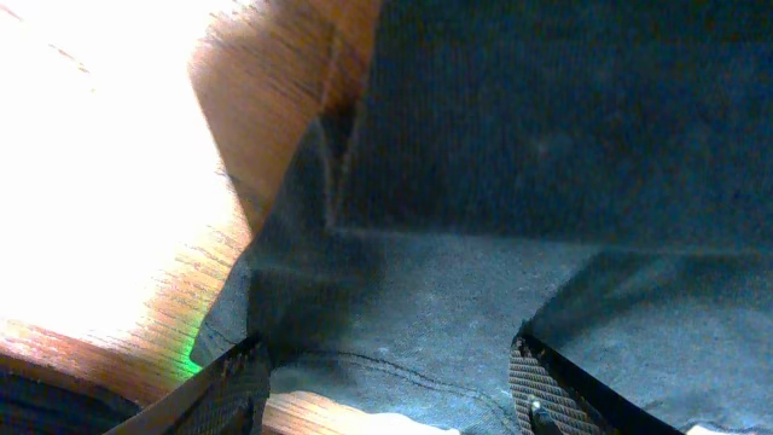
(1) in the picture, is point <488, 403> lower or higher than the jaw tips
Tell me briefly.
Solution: In the picture, point <488, 403> appears lower than the jaw tips.
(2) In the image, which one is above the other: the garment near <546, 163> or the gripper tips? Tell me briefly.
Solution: The garment near <546, 163> appears above the gripper tips in the image.
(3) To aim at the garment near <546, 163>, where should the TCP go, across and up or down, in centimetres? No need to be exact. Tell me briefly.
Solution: 2 centimeters right and 5 centimeters up, then it's aligned.
